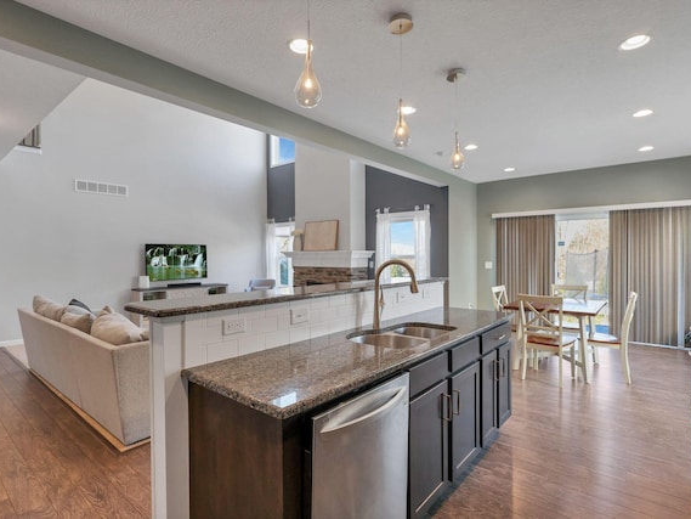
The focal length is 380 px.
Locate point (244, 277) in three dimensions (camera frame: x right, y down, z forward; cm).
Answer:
(-233, 42, 887)

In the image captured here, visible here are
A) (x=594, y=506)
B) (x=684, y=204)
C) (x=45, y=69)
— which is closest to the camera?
(x=594, y=506)

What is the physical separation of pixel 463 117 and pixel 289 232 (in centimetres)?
576

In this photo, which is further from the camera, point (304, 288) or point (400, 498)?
point (304, 288)

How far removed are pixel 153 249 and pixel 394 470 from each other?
6941 millimetres

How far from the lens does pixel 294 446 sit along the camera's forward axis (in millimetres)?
1226

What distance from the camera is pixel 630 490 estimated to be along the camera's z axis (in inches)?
84.4

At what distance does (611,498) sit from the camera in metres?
2.08

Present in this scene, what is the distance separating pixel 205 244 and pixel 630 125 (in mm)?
7414

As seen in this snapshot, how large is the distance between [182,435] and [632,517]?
2253 millimetres

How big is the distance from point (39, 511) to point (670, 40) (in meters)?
4.52

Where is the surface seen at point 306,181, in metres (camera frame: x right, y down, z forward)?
(-0.73, -1.47, 7.23)

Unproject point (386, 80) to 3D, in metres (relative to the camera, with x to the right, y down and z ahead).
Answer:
(0.32, -1.37, 2.91)

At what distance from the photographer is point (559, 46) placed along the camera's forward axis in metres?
2.40

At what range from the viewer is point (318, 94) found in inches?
73.1

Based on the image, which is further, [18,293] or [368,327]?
[18,293]

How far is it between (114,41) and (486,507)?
351 cm

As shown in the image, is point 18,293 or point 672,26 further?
point 18,293

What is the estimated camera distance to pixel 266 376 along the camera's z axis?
4.78 feet

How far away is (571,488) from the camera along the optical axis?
7.14ft

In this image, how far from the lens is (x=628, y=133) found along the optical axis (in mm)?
4102

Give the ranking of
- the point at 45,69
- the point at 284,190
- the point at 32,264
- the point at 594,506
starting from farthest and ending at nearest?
the point at 284,190
the point at 32,264
the point at 45,69
the point at 594,506

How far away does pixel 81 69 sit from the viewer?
7.83ft
